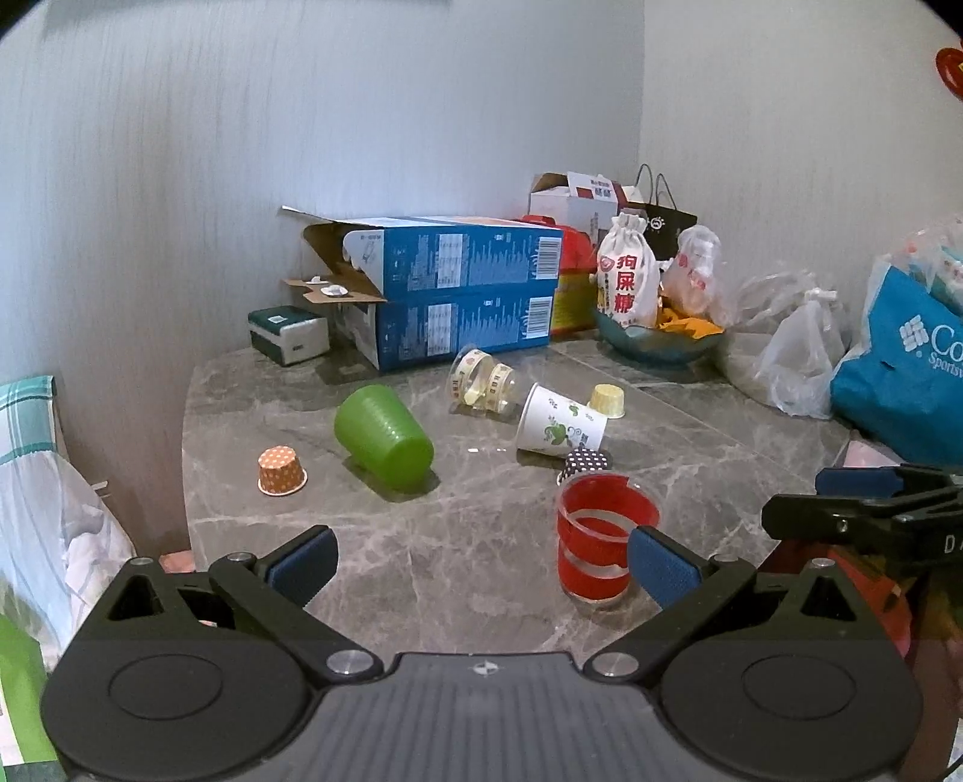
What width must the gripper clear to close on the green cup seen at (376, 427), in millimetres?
65 millimetres
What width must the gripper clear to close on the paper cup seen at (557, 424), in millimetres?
80 millimetres
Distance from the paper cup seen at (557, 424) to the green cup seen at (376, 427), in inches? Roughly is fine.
7 inches
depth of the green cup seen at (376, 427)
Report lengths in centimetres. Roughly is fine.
39 centimetres
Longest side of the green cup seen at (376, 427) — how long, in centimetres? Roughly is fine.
10 centimetres
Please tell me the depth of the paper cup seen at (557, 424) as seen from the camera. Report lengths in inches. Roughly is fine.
17 inches
